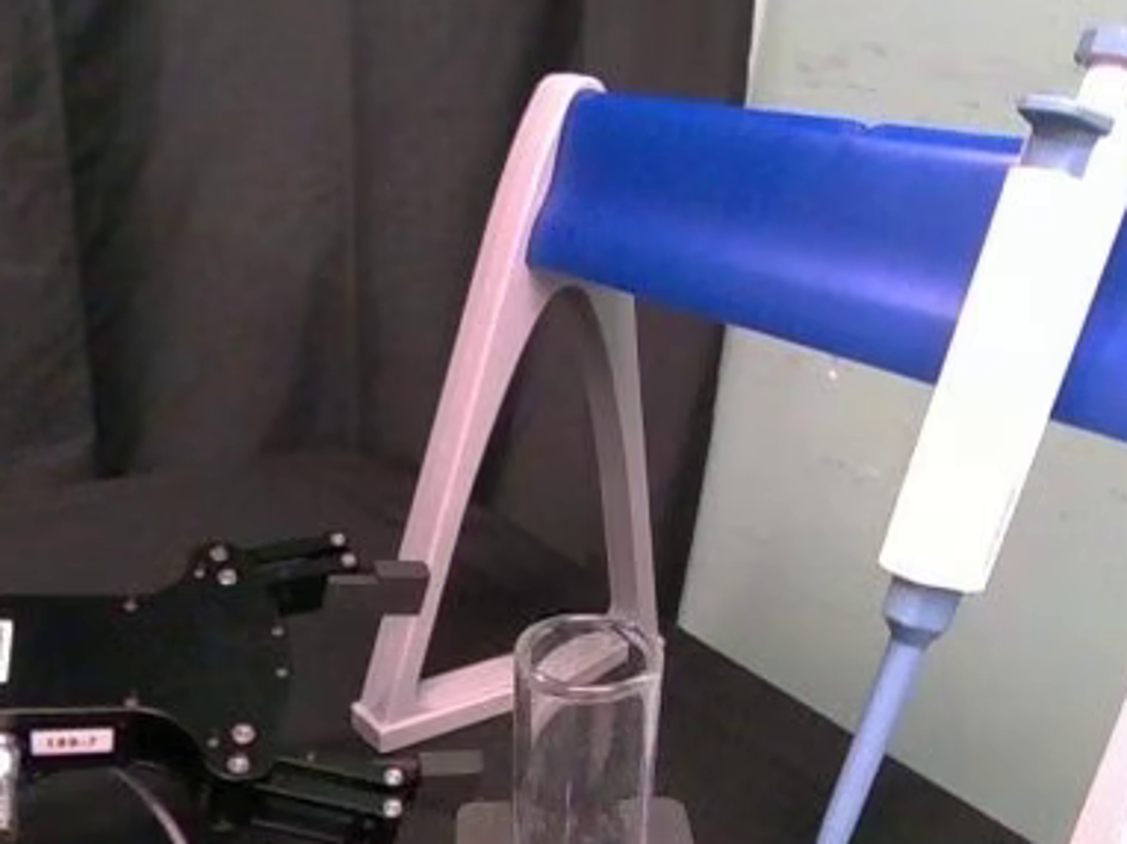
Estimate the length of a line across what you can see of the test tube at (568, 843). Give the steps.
Real size ≈ 1.5 cm
Opposite edges: (517, 843), (644, 843)
Apparent size = 644 - 517 = 127 px
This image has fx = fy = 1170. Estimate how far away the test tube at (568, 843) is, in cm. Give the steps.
Depth = focal length × real size / apparent size = 1170 × 1.5 / 127 = 13.8 cm
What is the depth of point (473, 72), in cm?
77.9
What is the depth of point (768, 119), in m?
0.374
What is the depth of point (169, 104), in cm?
69.9
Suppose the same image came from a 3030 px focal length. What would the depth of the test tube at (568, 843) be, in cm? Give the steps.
Depth = focal length × real size / apparent size = 3030 × 1.5 / 127 = 35.8 cm
